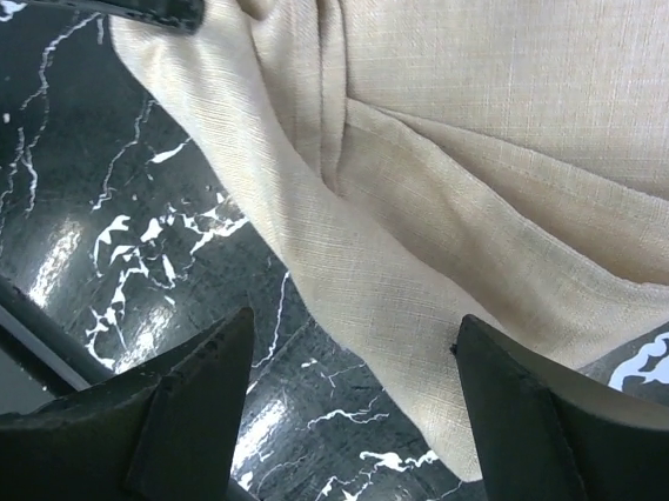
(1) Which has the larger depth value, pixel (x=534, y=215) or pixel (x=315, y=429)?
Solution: The farther one is pixel (x=315, y=429).
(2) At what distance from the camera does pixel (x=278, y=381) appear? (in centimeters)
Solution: About 22.8 cm.
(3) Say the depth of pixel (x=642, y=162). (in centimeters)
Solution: Pixel (x=642, y=162) sits about 16.0 cm away.
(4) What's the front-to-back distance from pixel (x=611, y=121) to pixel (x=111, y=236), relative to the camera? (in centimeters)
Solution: Pixel (x=111, y=236) sits 7.6 cm further back.
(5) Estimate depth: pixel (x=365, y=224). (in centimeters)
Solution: Its depth is about 16.3 cm.
